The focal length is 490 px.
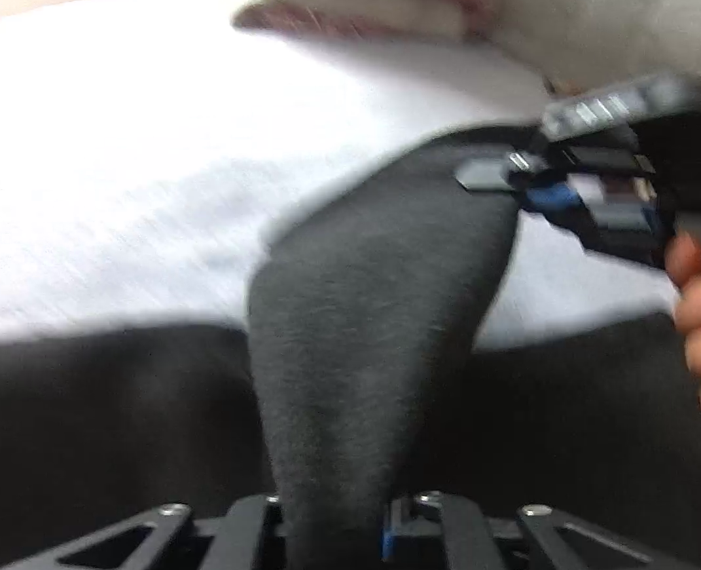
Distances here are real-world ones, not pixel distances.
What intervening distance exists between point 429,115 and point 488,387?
1.329 feet

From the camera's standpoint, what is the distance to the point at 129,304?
0.264 metres

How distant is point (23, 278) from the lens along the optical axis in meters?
0.269

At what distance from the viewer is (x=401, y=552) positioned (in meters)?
0.088

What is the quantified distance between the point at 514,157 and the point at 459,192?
3.4 centimetres

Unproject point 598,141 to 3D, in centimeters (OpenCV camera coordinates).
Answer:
(10.1, -6.2, 17.8)

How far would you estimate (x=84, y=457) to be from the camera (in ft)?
0.577

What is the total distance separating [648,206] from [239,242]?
9.67 inches

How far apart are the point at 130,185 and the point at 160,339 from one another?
18.0 centimetres

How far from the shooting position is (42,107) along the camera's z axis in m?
0.478

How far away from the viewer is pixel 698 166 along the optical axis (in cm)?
14.7

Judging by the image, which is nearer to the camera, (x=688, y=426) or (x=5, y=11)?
(x=688, y=426)

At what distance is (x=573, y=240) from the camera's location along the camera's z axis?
39.5 centimetres

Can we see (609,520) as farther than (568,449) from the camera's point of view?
No

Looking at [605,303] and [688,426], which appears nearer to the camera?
[688,426]

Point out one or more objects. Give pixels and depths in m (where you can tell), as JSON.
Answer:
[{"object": "pale grey bedspread", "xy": [62, 158], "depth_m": 0.387}, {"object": "black garment", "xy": [355, 363]}]

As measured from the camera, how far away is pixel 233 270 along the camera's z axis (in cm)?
29.9

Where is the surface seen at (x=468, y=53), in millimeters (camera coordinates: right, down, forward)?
(225, -460, 866)
